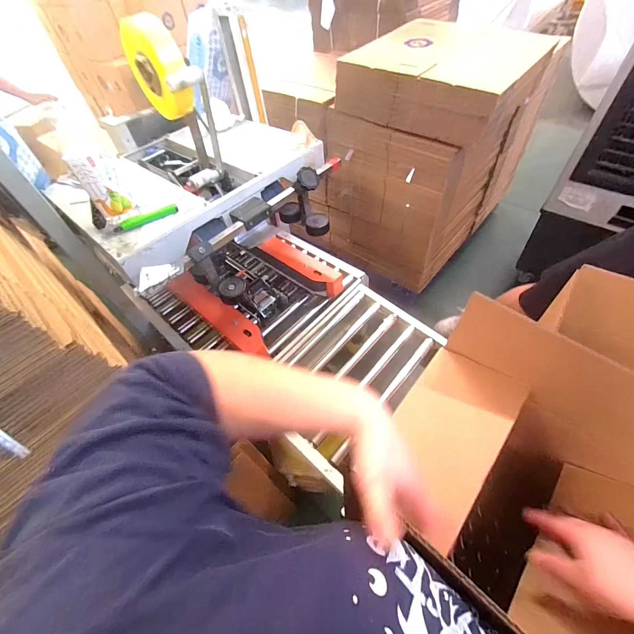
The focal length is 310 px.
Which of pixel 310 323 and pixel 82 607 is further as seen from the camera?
pixel 310 323

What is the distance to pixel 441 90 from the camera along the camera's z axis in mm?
939

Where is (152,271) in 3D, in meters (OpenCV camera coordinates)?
(-0.373, -0.104, 0.699)

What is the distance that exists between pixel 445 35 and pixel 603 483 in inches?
58.85

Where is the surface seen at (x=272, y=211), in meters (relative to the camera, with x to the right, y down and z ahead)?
(-0.121, -0.285, 0.835)

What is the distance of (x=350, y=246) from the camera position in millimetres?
1673

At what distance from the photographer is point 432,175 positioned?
3.774 feet

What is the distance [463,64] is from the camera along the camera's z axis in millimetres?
977

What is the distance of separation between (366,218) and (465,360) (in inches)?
45.49

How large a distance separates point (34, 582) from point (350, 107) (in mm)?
1418

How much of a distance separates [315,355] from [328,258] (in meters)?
0.414

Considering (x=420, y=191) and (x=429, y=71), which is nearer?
(x=429, y=71)

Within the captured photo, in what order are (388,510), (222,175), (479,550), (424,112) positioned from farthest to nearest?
1. (424,112)
2. (222,175)
3. (479,550)
4. (388,510)

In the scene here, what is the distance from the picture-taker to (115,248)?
0.689m

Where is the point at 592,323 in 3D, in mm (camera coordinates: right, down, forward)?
(705, 17, 790)

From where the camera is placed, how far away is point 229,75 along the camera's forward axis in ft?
3.440

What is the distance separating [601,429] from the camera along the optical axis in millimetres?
411

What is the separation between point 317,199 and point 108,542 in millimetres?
1580

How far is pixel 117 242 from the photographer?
711mm

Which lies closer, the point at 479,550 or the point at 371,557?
the point at 371,557

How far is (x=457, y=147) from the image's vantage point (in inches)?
40.79

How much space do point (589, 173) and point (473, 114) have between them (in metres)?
0.621

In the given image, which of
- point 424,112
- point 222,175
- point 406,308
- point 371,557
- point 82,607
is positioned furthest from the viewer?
point 406,308
